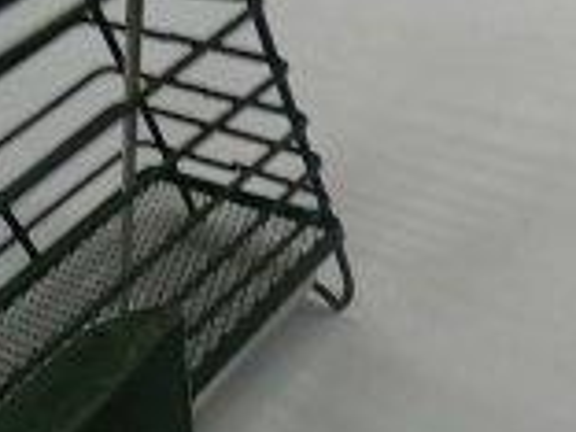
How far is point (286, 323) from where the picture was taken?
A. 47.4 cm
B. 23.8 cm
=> B. 23.8 cm
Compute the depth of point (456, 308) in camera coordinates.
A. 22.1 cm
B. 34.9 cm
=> A. 22.1 cm
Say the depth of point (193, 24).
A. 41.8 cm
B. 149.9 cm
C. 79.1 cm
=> A. 41.8 cm
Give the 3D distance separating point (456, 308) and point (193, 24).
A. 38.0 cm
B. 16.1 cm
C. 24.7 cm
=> C. 24.7 cm
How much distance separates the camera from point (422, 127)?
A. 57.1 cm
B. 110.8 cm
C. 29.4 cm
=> C. 29.4 cm
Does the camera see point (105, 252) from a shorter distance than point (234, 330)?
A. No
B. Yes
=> A. No
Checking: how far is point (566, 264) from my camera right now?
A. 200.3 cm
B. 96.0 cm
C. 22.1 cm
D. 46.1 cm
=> C. 22.1 cm
